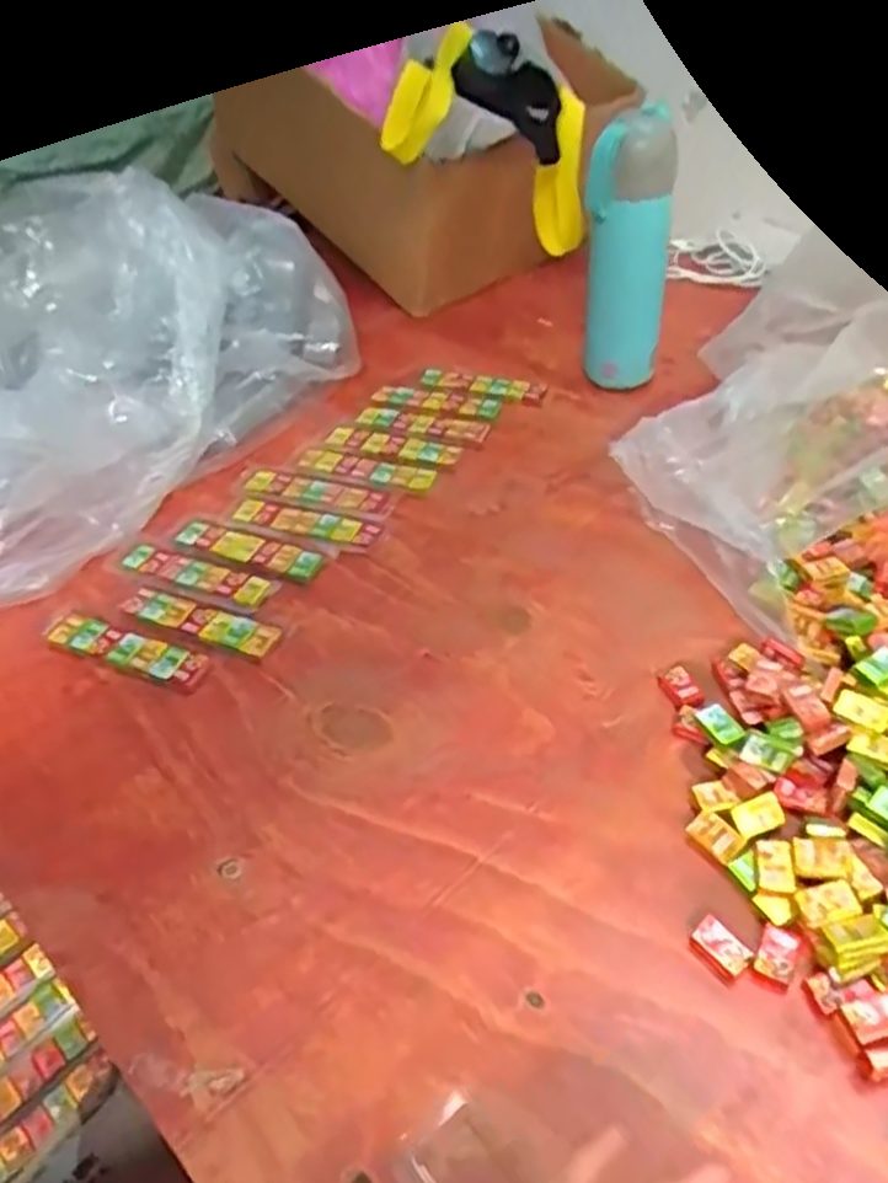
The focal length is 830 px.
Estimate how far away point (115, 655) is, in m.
0.537
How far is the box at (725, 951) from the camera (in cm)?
38.5
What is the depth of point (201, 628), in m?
0.551
